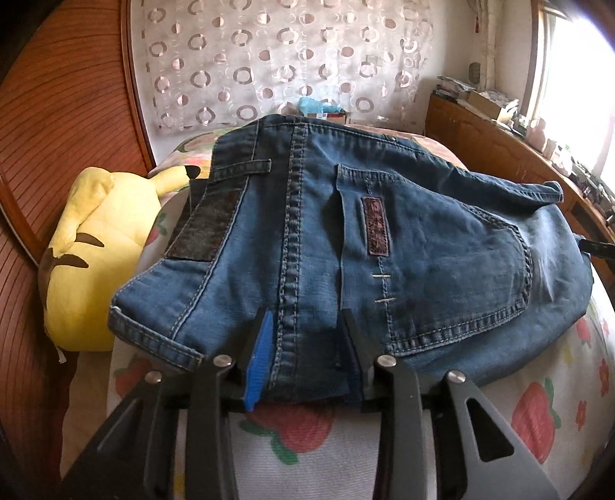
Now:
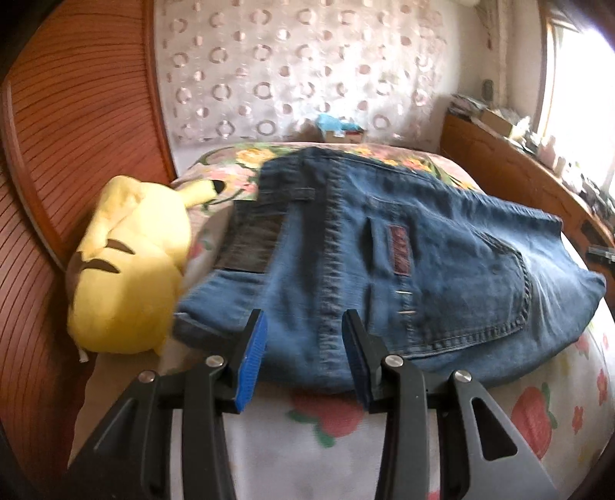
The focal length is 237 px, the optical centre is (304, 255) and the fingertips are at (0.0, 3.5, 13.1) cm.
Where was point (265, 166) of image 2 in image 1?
[222, 140]
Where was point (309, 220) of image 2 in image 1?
[266, 197]
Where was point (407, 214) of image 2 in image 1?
[383, 183]
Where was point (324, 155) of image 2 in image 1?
[286, 122]
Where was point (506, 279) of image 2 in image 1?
[504, 254]
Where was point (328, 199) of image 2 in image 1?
[289, 171]
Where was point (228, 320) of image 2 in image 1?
[165, 317]
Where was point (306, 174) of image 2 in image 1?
[265, 144]
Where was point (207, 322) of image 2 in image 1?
[142, 319]
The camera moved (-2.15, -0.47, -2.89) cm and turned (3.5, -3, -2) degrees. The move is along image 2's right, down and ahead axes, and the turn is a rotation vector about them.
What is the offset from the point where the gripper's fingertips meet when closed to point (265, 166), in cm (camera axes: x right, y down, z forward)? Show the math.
Same point in image 1: (222, 140)
Lens distortion: too large to triangulate
Estimated depth ≈ 23.9 cm
Right of the camera ≈ -4.2 cm
Down from the camera ≈ -9.5 cm
From the fingertips = (right, down, depth) - fingertips = (-4.2, -9.5, 23.9) - (0.0, 3.5, 13.1) = (-4.2, -13.0, 10.8) cm
Between the fingers? no
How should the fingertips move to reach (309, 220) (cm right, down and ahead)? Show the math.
Same point in image 1: (266, 197)
Lens distortion: small
With the camera's turn undone = (266, 197) rotated by (-3.5, 3, 2) degrees = (281, 211)
Parallax in x = 281 - 309 = -28 px
Pixels from centre = 281 - 304 = -23 px
Depth = (focal length · move right - pixels from centre · move ahead) / parallax = (237 · (-2.15) - (-23) · (-2.89)) / (-28) = (-509.55 - 66.47) / (-28) = -576.02 / (-28) = 20.6 cm
Right of the camera = (x - centre x) · depth / focal length = (309 - 304) · 20.6 / 237 = 0.4 cm
Down from the camera = (y - centre y) · depth / focal length = (220 - 255) · 20.6 / 237 = -3.0 cm
From the fingertips = (right, down, depth) - fingertips = (0.4, -3.0, 20.6) - (0.0, 3.5, 13.1) = (0.4, -6.5, 7.5) cm
Between the fingers? no
